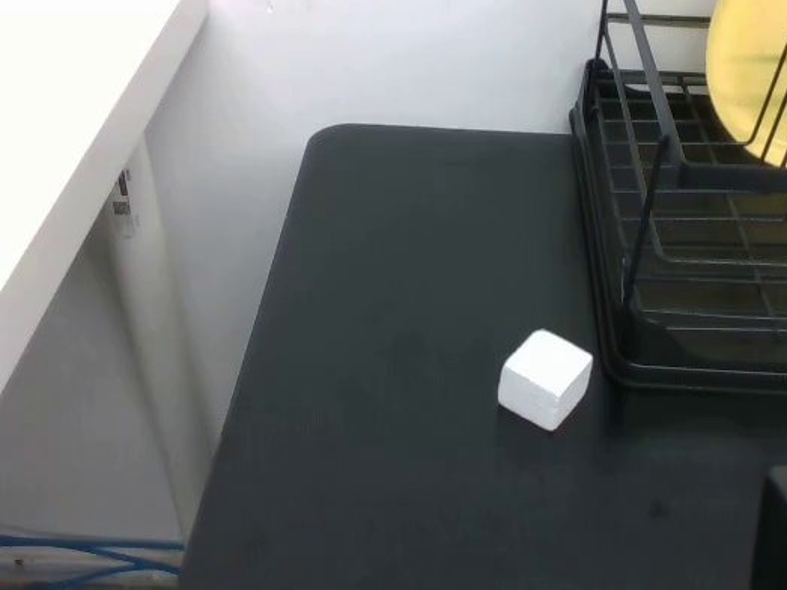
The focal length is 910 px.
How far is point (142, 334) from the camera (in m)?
0.795
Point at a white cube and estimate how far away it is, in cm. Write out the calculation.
Location: (545, 378)
Opposite edges: (523, 418), (565, 340)
Size in the image = sqrt((565 - 523)^2 + (418 - 340)^2) = 89 px
Real size ≈ 4.6 cm
Depth = focal length * real size / size in the image = 910 * 4.6 / 89 = 47.0 cm
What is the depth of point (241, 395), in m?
0.476
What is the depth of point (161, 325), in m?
0.794
